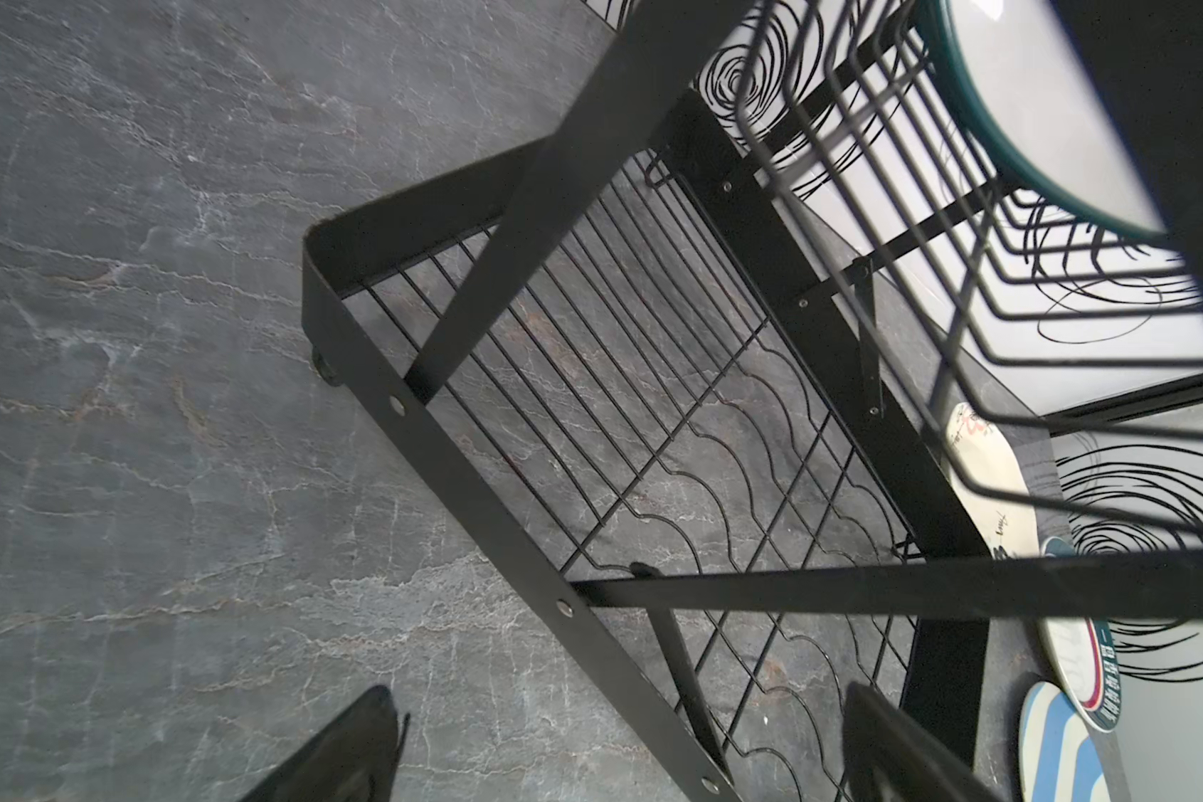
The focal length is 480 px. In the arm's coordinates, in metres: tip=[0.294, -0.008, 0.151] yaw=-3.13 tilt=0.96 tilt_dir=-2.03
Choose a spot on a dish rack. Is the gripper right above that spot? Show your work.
Dish rack: at (592, 318)
Where the gripper would land: (438, 664)
Error right in the image ≈ 0.071 m
Error up in the image ≈ 0.185 m
Image right, in the arm's axes = (cos(yaw), sin(yaw)) = (cos(-3.13), sin(-3.13)) = (-1.000, -0.012)
Image up, in the arm's axes = (-sin(yaw), cos(yaw)) = (0.012, -1.000)
Move = error right × image right + error up × image up = 0.071 × (-1.000, -0.012) + 0.185 × (0.012, -1.000) = (-0.069, -0.186) m
Target = tip + move = (0.294, -0.008) + (-0.069, -0.186) = (0.225, -0.194) m
Length of the move = √((-0.069)² + (-0.186)²) = 0.198 m
Lined up (within 0.02 m)? 0.198 ≥ 0.02, so no
